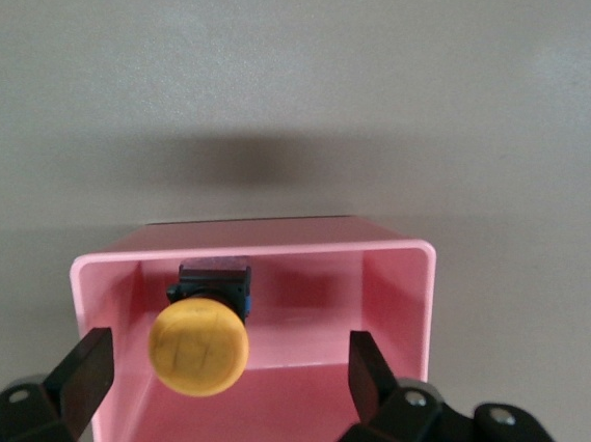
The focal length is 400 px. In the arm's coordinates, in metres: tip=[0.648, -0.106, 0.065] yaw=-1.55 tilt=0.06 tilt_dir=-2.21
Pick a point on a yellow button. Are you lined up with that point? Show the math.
Yellow button: at (198, 346)
Spot straight below the gripper: (234, 340)
Error right in the picture ≈ -0.014 m
Error up in the picture ≈ 0.005 m
Picture right, in the arm's axes = (cos(yaw), sin(yaw)) = (cos(-1.55), sin(-1.55)) = (0.021, -1.000)
Picture up, in the arm's axes = (-sin(yaw), cos(yaw)) = (1.000, 0.021)
Move = error right × picture right + error up × picture up = -0.014 × (0.021, -1.000) + 0.005 × (1.000, 0.021) = (0.005, 0.014) m
Target = tip + move = (0.648, -0.106) + (0.005, 0.014) = (0.653, -0.092) m
Distance to move = √(0.005² + 0.014²) = 0.015 m
Lined up (within 0.02 m)? 0.015 < 0.02, so yes
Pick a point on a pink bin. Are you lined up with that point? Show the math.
Pink bin: at (403, 286)
Spot straight below the gripper: (234, 340)
Error right in the picture ≈ 0.076 m
Error up in the picture ≈ 0.013 m
Picture right, in the arm's axes = (cos(yaw), sin(yaw)) = (cos(-1.55), sin(-1.55)) = (0.021, -1.000)
Picture up, in the arm's axes = (-sin(yaw), cos(yaw)) = (1.000, 0.021)
Move = error right × picture right + error up × picture up = 0.076 × (0.021, -1.000) + 0.013 × (1.000, 0.021) = (0.015, -0.076) m
Target = tip + move = (0.648, -0.106) + (0.015, -0.076) = (0.663, -0.182) m
Distance to move = √(0.015² + (-0.076)²) = 0.077 m
Lined up (within 0.02 m)? 0.077 ≥ 0.02, so no
